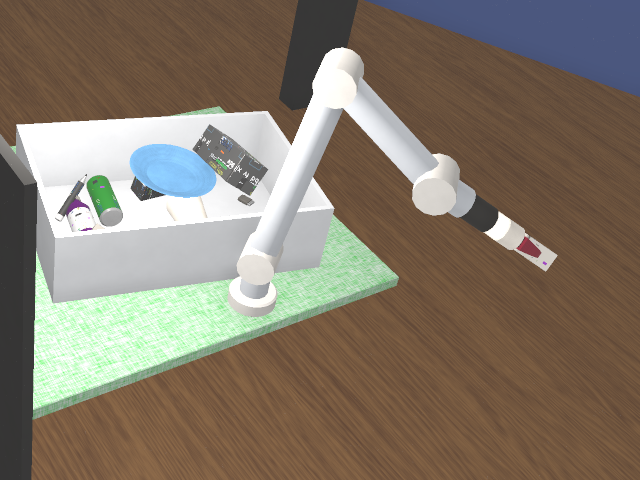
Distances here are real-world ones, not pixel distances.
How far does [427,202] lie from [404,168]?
7.3cm

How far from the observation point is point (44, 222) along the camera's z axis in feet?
6.186

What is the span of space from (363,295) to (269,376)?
1.010 meters

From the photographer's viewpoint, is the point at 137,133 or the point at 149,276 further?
the point at 137,133

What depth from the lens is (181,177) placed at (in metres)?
2.111

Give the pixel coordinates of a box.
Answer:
(230,160)

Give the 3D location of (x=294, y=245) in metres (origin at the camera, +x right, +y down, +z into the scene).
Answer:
(-0.056, 0.012, 2.082)

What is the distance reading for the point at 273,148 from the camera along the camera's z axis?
2291 millimetres

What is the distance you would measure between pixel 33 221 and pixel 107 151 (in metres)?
0.808

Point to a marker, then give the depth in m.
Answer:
(70, 198), 2.090 m

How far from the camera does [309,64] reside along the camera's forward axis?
14.143 ft

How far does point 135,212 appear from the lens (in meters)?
2.180

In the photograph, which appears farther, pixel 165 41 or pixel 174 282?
pixel 165 41

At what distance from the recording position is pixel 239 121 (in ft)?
7.538

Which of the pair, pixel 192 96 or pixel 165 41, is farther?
pixel 165 41

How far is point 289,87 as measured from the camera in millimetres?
4396

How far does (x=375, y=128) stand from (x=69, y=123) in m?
0.799

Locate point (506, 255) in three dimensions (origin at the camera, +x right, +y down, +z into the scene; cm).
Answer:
(76.4, 6.3, 386.1)

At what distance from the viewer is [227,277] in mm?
2060
